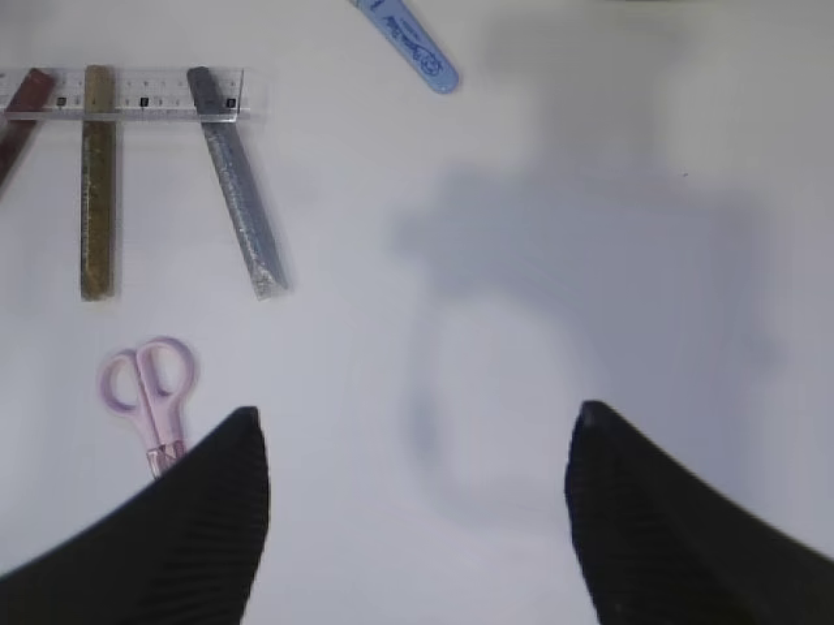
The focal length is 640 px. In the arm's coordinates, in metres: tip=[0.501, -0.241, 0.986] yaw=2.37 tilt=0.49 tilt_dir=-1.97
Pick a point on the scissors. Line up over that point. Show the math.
Scissors: pixel (154, 413)
Spot straight below the gripper: (480, 350)
Offset right in the picture ≈ -0.171 m
Offset up in the picture ≈ -0.035 m
Picture right, in the arm's axes = (cos(yaw), sin(yaw)) = (cos(2.37), sin(2.37)) = (-0.717, 0.697)
Picture up, in the arm's axes = (-sin(yaw), cos(yaw)) = (-0.697, -0.717)
Move = offset right * picture right + offset up * picture up = -0.171 * (-0.717, 0.697) + (-0.035) * (-0.697, -0.717) = (0.147, -0.094) m
Goal = tip + move = (0.501, -0.241) + (0.147, -0.094) = (0.648, -0.335) m
Length of the move = sqrt(0.147^2 + (-0.094)^2) = 0.174 m
Lined up to begin with (within 0.02 m)? 0.174 >= 0.02, so no
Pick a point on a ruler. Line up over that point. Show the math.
Ruler: pixel (149, 94)
Spot straight below the gripper: (480, 350)
Offset right in the picture ≈ -0.182 m
Offset up in the picture ≈ 0.138 m
Picture right, in the arm's axes = (cos(yaw), sin(yaw)) = (cos(2.37), sin(2.37)) = (-0.717, 0.697)
Picture up, in the arm's axes = (-sin(yaw), cos(yaw)) = (-0.697, -0.717)
Move = offset right * picture right + offset up * picture up = -0.182 * (-0.717, 0.697) + 0.138 * (-0.697, -0.717) = (0.034, -0.226) m
Goal = tip + move = (0.501, -0.241) + (0.034, -0.226) = (0.535, -0.467) m
Length of the move = sqrt(0.034^2 + (-0.226)^2) = 0.229 m
Lined up to begin with (within 0.02 m)? 0.229 >= 0.02, so no
